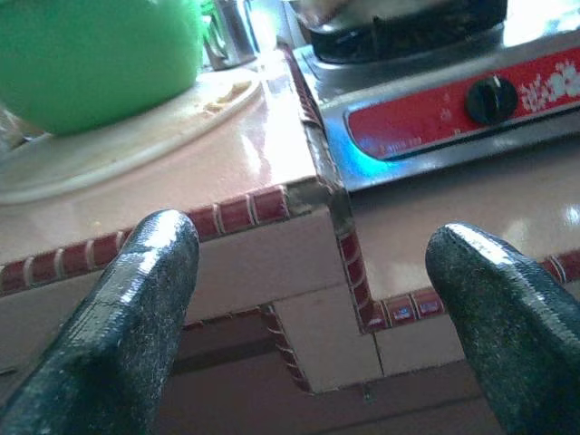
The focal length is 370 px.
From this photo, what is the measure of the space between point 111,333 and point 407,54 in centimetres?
39.5

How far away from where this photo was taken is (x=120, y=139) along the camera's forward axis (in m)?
0.358

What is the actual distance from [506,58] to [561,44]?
45mm

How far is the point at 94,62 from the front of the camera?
1.164 ft

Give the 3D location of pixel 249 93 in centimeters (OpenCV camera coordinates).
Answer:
(-4.5, -13.1, 38.5)

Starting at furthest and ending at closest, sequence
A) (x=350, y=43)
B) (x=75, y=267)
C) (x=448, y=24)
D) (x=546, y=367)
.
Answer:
(x=350, y=43), (x=448, y=24), (x=75, y=267), (x=546, y=367)

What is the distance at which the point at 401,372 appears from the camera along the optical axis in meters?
0.294

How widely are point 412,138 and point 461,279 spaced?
0.266m

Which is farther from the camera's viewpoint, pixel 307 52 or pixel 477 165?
pixel 307 52

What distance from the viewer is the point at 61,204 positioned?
11.41 inches

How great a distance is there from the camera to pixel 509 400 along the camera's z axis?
0.070 meters

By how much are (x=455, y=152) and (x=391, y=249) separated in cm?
10.8

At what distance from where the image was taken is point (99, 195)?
0.283m

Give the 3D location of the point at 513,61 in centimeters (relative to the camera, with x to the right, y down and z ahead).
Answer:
(19.1, -13.6, 31.6)

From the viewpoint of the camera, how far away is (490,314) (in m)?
0.074

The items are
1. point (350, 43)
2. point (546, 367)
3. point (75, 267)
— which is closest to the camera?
point (546, 367)

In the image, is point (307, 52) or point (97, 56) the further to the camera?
point (307, 52)

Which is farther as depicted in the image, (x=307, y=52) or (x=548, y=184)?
(x=307, y=52)

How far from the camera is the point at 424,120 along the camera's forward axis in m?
0.325

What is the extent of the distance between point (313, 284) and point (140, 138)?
22.4 centimetres

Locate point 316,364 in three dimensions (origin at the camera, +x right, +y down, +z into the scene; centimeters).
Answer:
(1.8, 11.1, 27.8)

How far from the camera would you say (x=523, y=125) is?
0.320 metres

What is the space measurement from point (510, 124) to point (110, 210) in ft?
1.091
